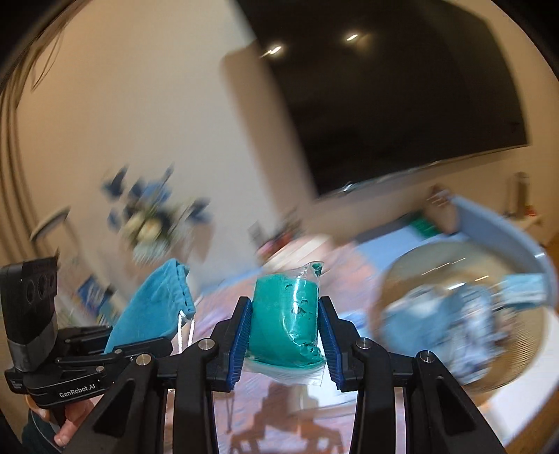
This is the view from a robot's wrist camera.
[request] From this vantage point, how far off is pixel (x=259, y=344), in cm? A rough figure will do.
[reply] 10 cm.
